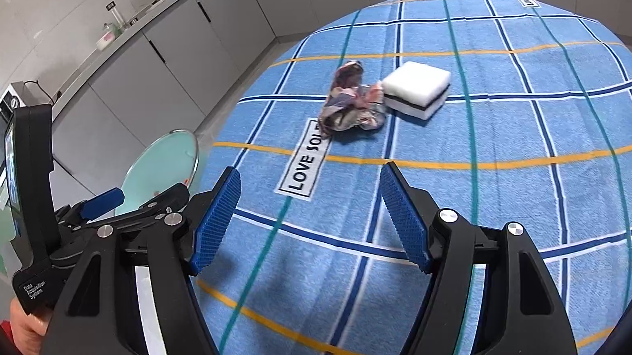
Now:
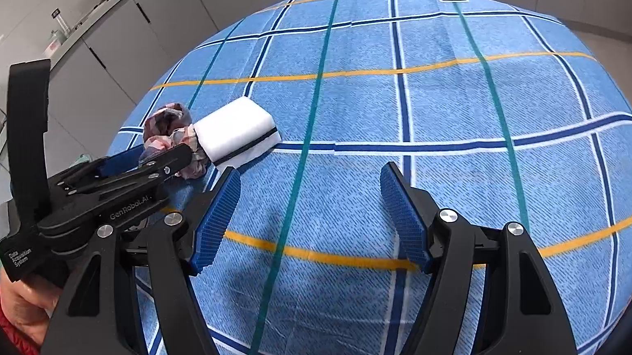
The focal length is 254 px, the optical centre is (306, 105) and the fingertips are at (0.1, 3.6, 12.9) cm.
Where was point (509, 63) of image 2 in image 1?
[577, 47]
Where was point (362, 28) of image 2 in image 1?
[475, 22]
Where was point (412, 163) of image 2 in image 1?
[538, 105]
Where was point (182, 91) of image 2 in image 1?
[321, 64]
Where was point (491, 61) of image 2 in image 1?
[566, 46]
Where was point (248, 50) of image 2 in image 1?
[381, 33]
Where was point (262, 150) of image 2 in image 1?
[440, 99]
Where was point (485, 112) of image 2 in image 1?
[569, 76]
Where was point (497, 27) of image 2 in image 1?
[564, 25]
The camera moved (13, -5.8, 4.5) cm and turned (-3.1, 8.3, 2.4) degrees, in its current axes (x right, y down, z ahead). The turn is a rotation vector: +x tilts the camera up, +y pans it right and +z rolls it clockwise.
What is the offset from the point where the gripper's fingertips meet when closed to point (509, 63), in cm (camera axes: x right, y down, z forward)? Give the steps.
In image 1: (577, 47)
Lens distortion: too large to triangulate
Depth by eye ≈ 16.3 cm
Right of the camera ≈ 17.3 cm
Down from the camera ≈ -3.6 cm
From the fingertips = (right, down, depth) - fingertips = (17.3, -3.6, 16.3) - (0.1, 3.6, 12.9) = (17.2, -7.2, 3.4) cm
Between the fingers? no
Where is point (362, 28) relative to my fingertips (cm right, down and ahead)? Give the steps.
In image 1: (475, 22)
Lens distortion: too large to triangulate
Depth by eye ≈ 26.9 cm
Right of the camera ≈ 6.2 cm
Down from the camera ≈ -8.5 cm
From the fingertips = (right, down, depth) - fingertips = (6.2, -8.5, 26.9) - (0.1, 3.6, 12.9) = (6.1, -12.1, 14.0) cm
Between the fingers? no
